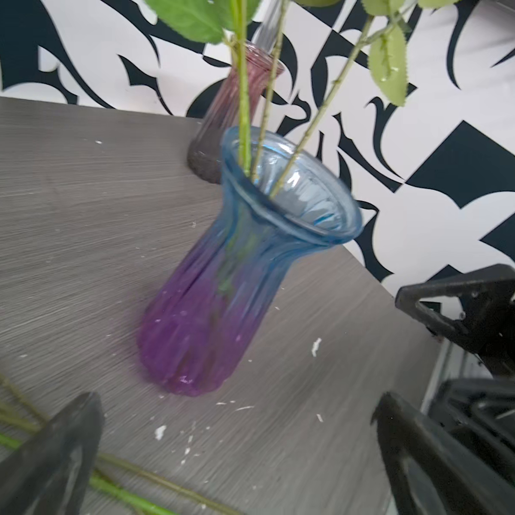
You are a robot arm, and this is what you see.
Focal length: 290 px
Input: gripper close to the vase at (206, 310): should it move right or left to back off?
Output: right
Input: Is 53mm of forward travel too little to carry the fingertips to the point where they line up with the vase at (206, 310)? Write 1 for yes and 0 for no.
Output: 1
